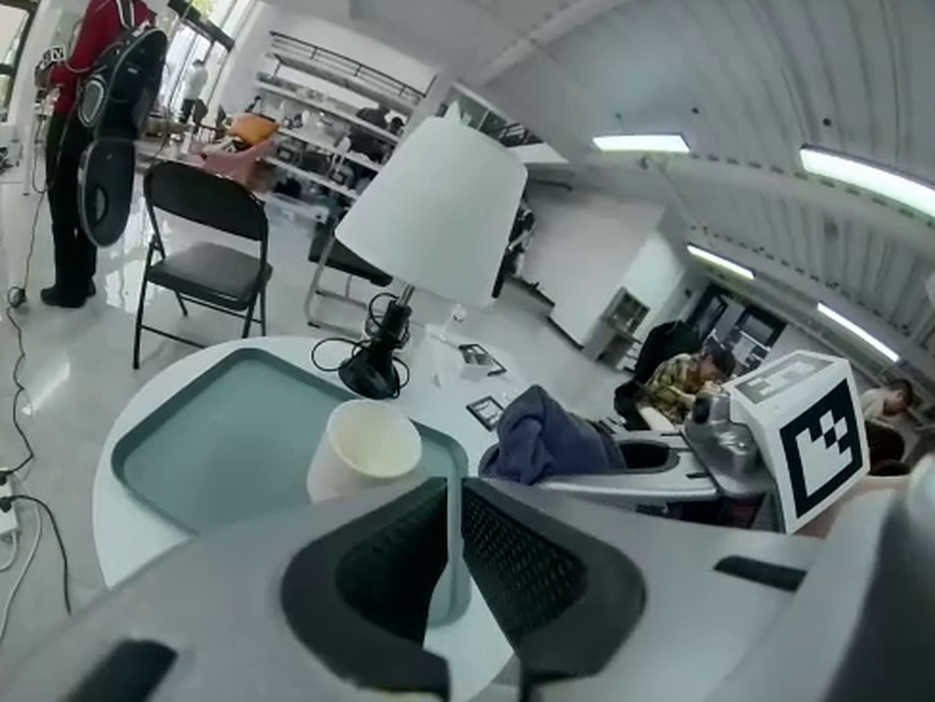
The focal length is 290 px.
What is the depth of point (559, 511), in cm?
7.4
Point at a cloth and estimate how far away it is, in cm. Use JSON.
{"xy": [542, 440], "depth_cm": 16.7}
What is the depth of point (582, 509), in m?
0.073
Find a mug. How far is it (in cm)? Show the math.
Position in the image: (368, 448)
Edges: (314, 457), (415, 429)
Size in the image = √((415 − 314)² + (457 − 429)²) = 105 px
Real size ≈ 8.7 cm
Depth = focal length × real size / size in the image = 290 × 8.7 / 105 = 24.0 cm
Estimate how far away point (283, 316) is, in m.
1.555
